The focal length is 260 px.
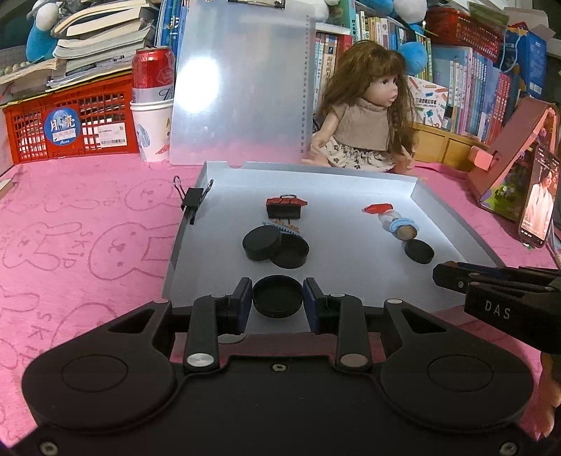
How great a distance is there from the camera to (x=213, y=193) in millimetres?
298

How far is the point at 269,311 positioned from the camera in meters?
0.155

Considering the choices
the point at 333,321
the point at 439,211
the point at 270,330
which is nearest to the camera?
the point at 333,321

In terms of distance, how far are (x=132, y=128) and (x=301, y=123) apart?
29.3 cm

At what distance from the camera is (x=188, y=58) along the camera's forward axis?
1.102 ft

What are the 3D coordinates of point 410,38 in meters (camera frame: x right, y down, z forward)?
(0.289, -0.398, 0.415)

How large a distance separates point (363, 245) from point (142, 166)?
0.337 metres

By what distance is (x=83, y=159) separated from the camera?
37.3cm

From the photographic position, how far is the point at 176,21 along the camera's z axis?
0.315 metres

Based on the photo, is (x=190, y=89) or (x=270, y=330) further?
(x=190, y=89)

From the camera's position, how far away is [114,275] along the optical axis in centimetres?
18.2

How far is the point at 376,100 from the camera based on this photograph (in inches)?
14.29

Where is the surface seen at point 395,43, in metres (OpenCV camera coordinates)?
(0.253, -0.384, 0.431)

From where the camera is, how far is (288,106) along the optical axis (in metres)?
0.392

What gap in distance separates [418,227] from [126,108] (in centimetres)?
48.9

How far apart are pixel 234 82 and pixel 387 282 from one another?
0.352 metres

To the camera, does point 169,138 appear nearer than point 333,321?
No
